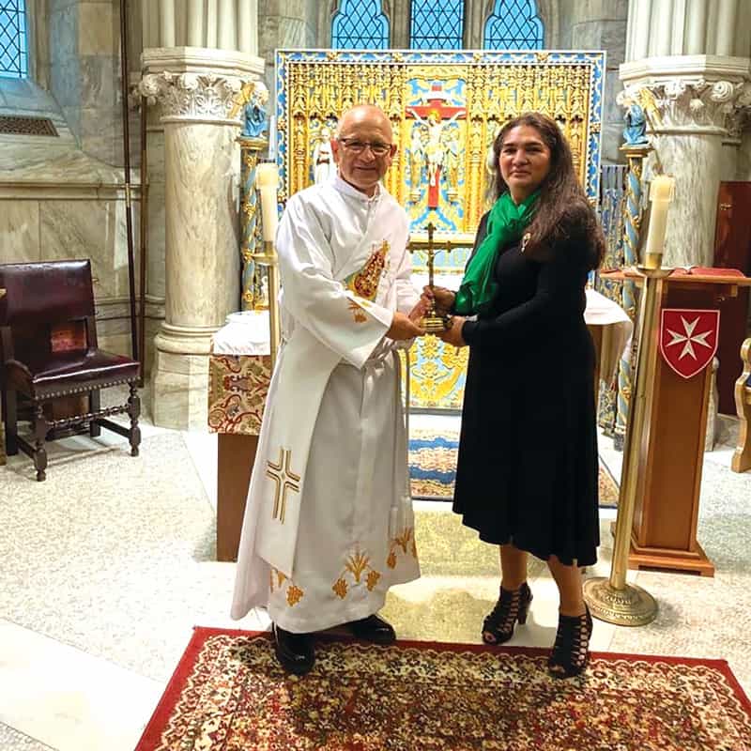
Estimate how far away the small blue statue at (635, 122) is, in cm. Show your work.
Opposite edges: (633, 104), (635, 146)
Actual span ≈ 24.7 cm
Apparent span = √((635 - 633)² + (146 - 104)²) = 42 px
Focal length ≈ 910 px
Depth = focal length · actual span / apparent span = 910 · 24.7 / 42 = 535.2 cm
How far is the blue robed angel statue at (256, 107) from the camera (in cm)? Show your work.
Opposite edges: (254, 83), (253, 139)
Actual span ≈ 35.0 cm
Apparent span = √((254 - 253)² + (139 - 83)²) = 56 px
Depth = focal length · actual span / apparent span = 910 · 35.0 / 56 = 568.8 cm
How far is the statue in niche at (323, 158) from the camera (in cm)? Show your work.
Opposite edges: (323, 126), (329, 177)
Actual span ≈ 32.4 cm
Apparent span = √((329 - 323)² + (177 - 126)²) = 51 px
Depth = focal length · actual span / apparent span = 910 · 32.4 / 51 = 578.1 cm
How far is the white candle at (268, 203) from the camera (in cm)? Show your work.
Opposite edges: (267, 162), (271, 243)
Actual span ≈ 28.6 cm
Apparent span = √((271 - 267)² + (243 - 162)²) = 81 px
Depth = focal length · actual span / apparent span = 910 · 28.6 / 81 = 321.3 cm
